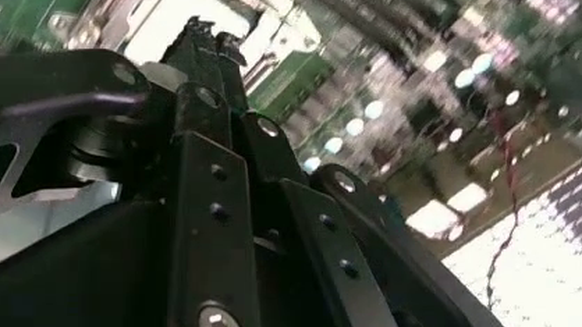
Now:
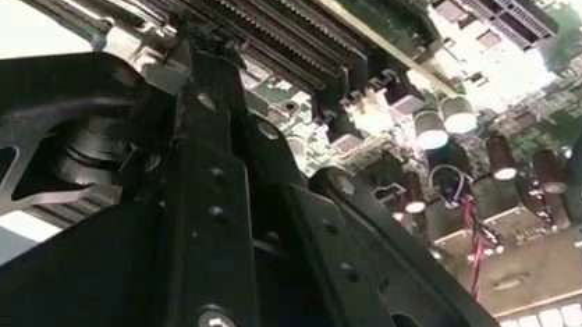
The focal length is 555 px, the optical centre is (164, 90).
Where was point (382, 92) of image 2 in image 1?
[438, 39]
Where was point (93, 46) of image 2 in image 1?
[250, 27]
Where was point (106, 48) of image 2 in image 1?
[255, 30]
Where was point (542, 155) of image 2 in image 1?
[531, 87]
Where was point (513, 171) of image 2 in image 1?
[517, 94]
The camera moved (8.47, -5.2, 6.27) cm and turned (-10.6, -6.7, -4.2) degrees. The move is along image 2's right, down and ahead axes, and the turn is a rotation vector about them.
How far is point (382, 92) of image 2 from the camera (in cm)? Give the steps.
Match in image 1: (438, 39)
Lens distortion: small
Without the rotation = (438, 39) rotated by (10.6, 6.7, 4.2) degrees = (543, -50)
Shift in x = 543 − 382 = 161 px
Pixels from centre = 543 − 164 = 379 px
Depth = (focal length × move right − pixels from centre × move ahead) / shift = (555 × 8.47 − 379 × 6.27) / 161 = (4700.85 − 2376.33) / 161 = 2324.52 / 161 = 14.4 cm
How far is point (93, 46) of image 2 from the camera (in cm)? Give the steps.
Match in image 1: (250, 27)
Lens distortion: small
Without the rotation = (250, 27) rotated by (10.6, 6.7, 4.2) degrees = (332, -74)
Shift in x = 332 − 93 = 239 px
Pixels from centre = 332 − 164 = 168 px
Depth = (focal length × move right − pixels from centre × move ahead) / shift = (555 × 8.47 − 168 × 6.27) / 239 = (4700.85 − 1053.36) / 239 = 3647.49 / 239 = 15.3 cm
